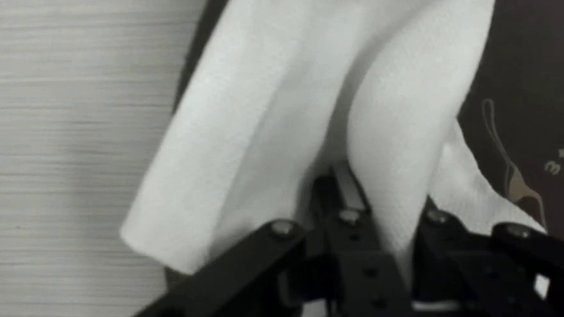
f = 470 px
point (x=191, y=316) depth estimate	0.090 m
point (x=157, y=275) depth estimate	0.210 m
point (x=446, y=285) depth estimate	0.109 m
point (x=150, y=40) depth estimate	0.186 m
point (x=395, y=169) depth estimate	0.133 m
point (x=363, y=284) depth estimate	0.095 m
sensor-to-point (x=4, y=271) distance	0.218 m
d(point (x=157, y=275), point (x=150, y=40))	0.102 m
